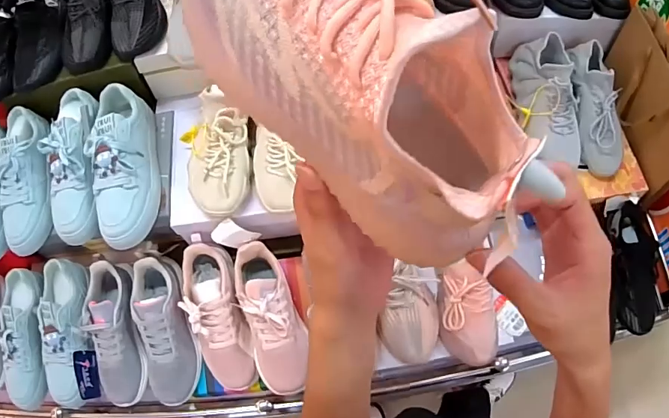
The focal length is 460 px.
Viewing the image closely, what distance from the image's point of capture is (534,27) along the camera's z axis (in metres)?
0.726

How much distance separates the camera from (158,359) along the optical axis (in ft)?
2.120

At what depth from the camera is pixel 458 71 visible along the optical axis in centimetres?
21.3

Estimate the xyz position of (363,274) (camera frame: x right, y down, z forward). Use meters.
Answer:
(0.019, 0.043, 0.302)

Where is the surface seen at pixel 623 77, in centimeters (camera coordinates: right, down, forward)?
(53.8, -25.0, 71.9)

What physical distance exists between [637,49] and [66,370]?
112.7cm

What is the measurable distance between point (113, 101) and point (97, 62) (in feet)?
0.245

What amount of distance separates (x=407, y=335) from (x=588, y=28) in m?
0.647

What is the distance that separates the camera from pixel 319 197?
0.803 feet

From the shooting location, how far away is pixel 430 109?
23.8 cm

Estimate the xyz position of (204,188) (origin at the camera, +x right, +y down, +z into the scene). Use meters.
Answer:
(-0.187, -0.029, 0.649)

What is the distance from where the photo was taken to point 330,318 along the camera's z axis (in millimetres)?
308

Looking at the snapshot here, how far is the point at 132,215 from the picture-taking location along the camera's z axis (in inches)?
24.61

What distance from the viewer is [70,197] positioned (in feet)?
2.054

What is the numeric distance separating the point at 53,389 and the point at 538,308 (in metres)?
0.746

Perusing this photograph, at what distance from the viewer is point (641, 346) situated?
1.474 meters
